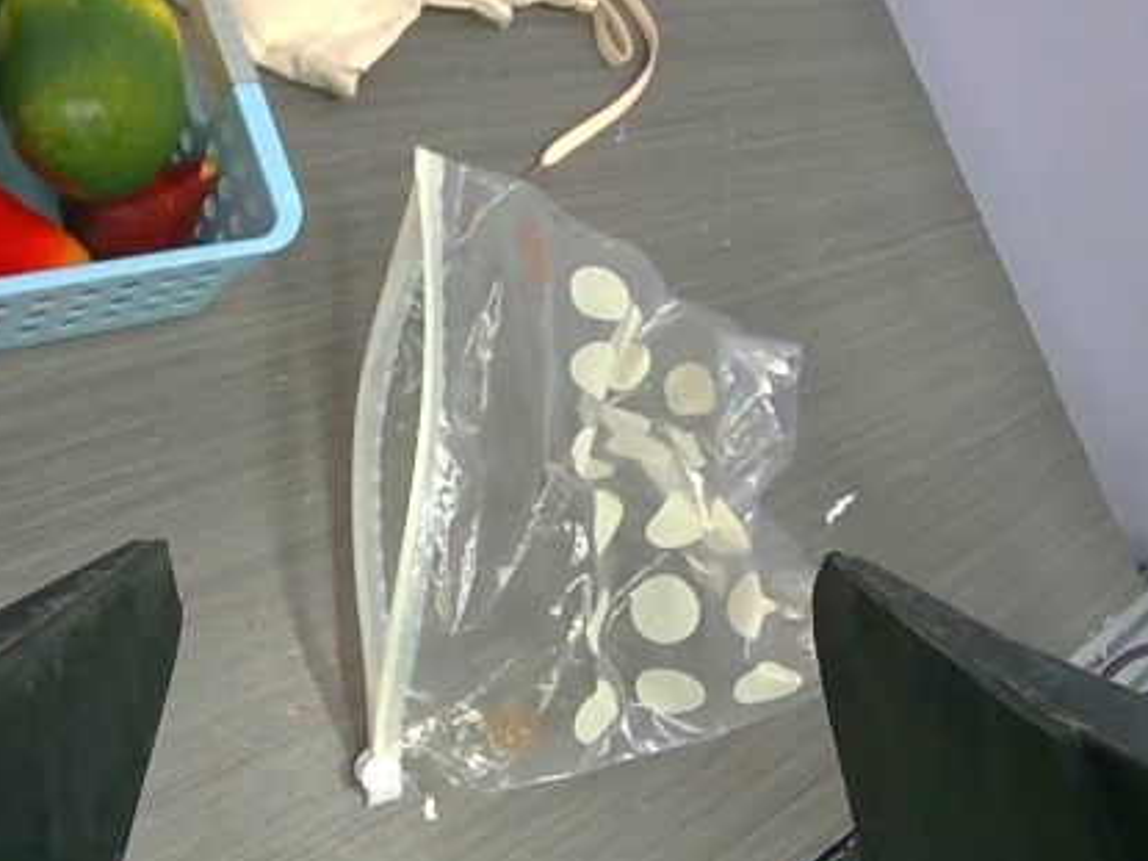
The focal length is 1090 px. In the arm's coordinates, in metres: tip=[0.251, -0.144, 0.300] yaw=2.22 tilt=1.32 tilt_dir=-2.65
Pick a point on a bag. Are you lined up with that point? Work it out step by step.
Bag: at (585, 596)
Going straight down, the gripper lands at: (76, 758)
Error right in the picture ≈ 0.175 m
Error up in the picture ≈ 0.069 m
Picture right, in the arm's axes = (cos(yaw), sin(yaw)) = (cos(2.22), sin(2.22)) = (-0.605, 0.797)
Picture up, in the arm's axes = (-sin(yaw), cos(yaw)) = (-0.797, -0.605)
Move = error right × picture right + error up × picture up = 0.175 × (-0.605, 0.797) + 0.069 × (-0.797, -0.605) = (-0.161, 0.098) m
Goal = tip + move = (0.251, -0.144) + (-0.161, 0.098) = (0.090, -0.046) m
Length of the move = √((-0.161)² + 0.098²) = 0.188 m
Lined up (within 0.02 m)? 0.188 ≥ 0.02, so no
